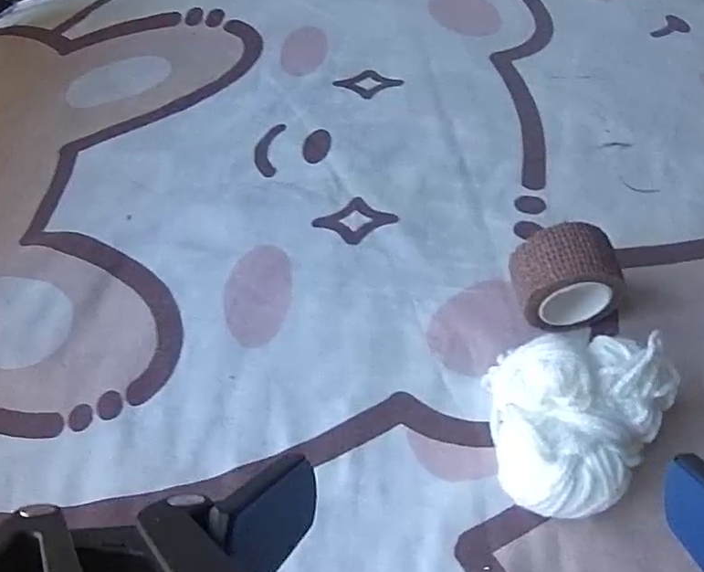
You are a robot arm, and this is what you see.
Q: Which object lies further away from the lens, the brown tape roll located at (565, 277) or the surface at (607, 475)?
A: the brown tape roll located at (565, 277)
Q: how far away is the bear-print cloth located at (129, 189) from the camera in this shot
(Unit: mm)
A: 333 mm
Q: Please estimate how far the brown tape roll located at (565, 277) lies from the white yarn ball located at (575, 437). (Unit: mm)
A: 64 mm
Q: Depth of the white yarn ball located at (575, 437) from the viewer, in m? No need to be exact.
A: 0.21 m
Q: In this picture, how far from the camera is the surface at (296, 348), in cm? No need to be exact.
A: 27 cm
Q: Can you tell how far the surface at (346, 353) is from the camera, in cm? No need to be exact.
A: 27 cm
